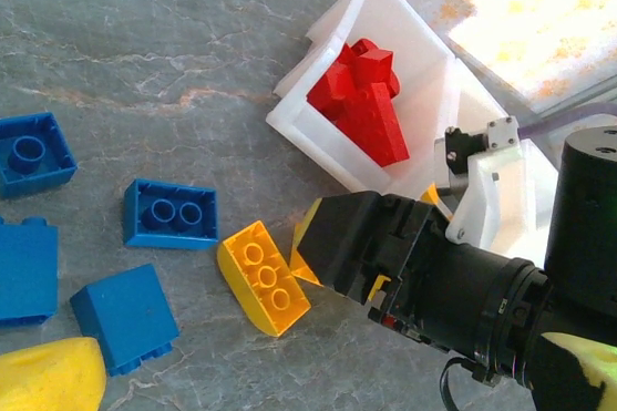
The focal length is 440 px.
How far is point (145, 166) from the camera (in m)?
0.26
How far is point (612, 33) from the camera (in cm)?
65.3
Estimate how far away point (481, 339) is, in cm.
19.1
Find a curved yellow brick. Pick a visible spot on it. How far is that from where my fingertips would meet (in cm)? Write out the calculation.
Where the fingertips would meet: pixel (313, 358), depth ≈ 9.4 cm
Curved yellow brick: pixel (255, 270), depth ≈ 26.3 cm
Ahead = object depth - fingertip depth = 26.3 - 9.4 = 16.9 cm
Right of the fingertips ≈ -3.3 cm
Down from the fingertips ≈ 1.0 cm
Distance = √(ahead² + right² + down²) = √(16.9² + (-3.3)² + 1.0²) = 17.2 cm
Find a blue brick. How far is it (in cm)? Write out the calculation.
Location: (23, 151)
Opposite edges: (15, 118), (37, 191)
Apparent size = √((37 - 15)² + (191 - 118)²) = 76 px
Actual size ≈ 3.6 cm
Depth = focal length × actual size / apparent size = 440 × 3.6 / 76 = 20.8 cm
